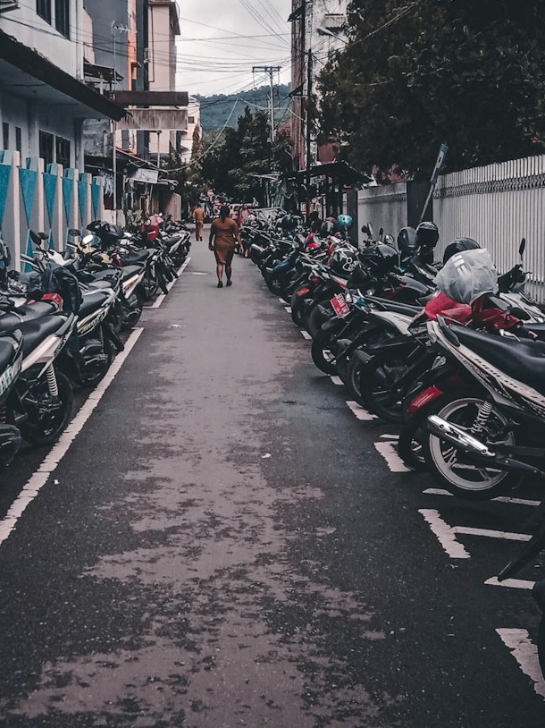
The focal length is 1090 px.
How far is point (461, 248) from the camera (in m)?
9.398
